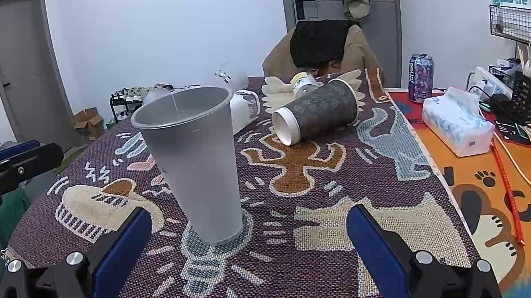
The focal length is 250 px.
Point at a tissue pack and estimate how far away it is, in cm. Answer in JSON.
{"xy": [450, 115], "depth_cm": 31.4}
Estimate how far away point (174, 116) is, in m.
0.231
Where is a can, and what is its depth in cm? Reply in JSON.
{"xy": [421, 64], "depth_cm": 44.2}
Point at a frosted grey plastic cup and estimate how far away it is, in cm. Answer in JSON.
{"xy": [186, 126], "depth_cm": 16.5}
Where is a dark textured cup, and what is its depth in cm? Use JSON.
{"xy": [327, 108], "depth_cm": 37.9}
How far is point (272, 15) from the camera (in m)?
1.669
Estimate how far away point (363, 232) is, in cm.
9.2
